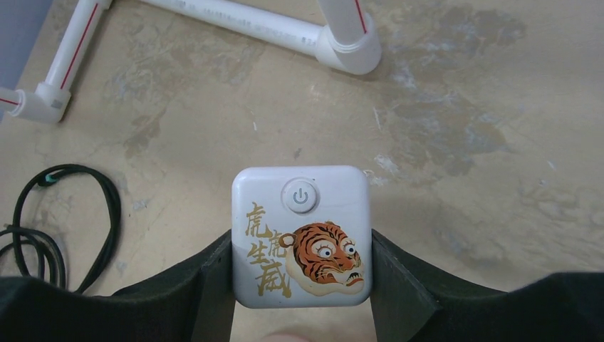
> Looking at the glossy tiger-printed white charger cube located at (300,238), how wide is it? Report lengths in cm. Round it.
About 5 cm across.
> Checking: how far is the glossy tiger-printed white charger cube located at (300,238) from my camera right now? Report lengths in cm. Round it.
Its depth is about 12 cm.
